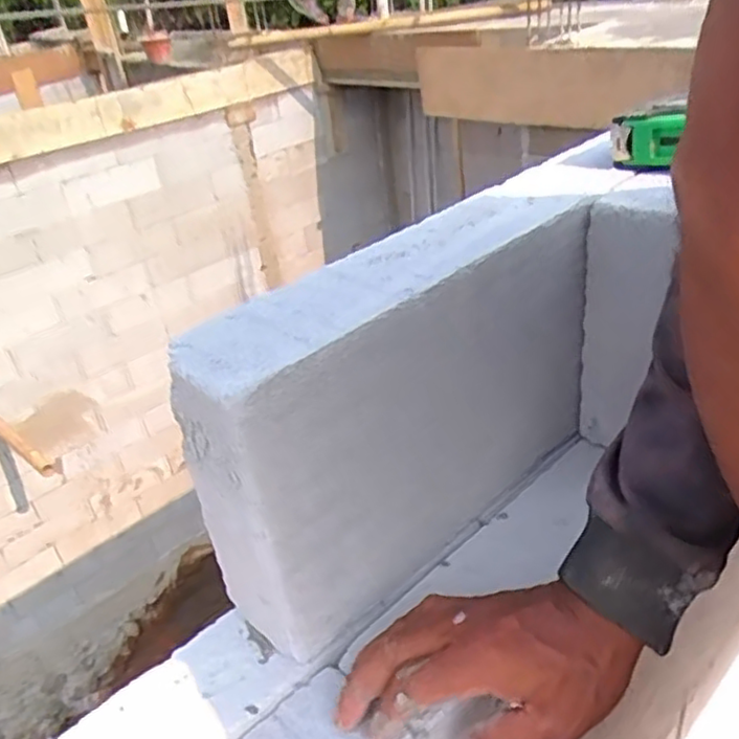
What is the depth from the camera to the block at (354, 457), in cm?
45.2
